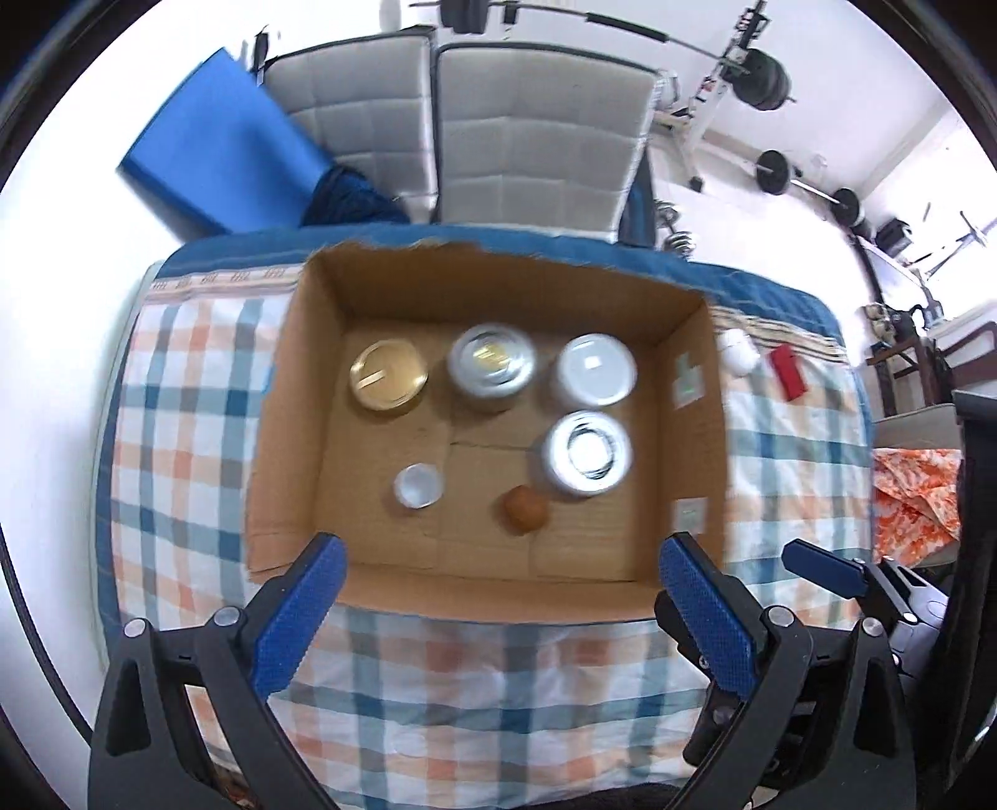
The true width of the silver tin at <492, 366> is 72 mm.
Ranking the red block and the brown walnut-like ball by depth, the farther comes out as the red block.
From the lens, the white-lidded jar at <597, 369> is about 318 mm away.
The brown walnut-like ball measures 41 mm across.
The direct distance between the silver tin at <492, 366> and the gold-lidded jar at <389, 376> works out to 89 mm.
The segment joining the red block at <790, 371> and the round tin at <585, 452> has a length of 314 mm.
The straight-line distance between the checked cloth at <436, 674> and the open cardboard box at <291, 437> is 241 mm.
